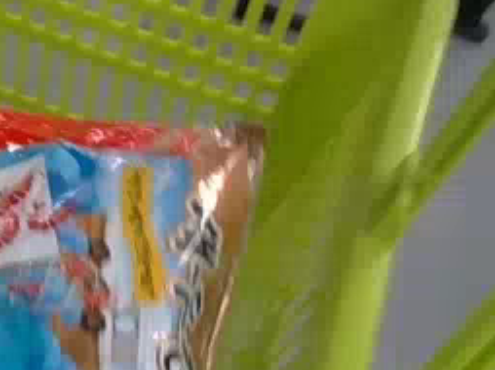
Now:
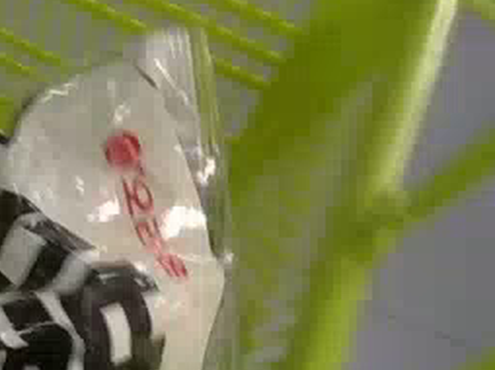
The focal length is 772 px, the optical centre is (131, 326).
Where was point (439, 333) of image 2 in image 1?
out of view
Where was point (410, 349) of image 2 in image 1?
out of view
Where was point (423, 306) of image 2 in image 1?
out of view
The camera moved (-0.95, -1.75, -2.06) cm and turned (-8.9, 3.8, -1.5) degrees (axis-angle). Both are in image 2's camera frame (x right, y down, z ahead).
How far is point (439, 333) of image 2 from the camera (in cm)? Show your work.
In image 1: out of view, so can't triangulate
Depth by eye ≈ 136.5 cm
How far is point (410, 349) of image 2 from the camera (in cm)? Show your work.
In image 1: out of view, so can't triangulate
Depth by eye ≈ 134.1 cm
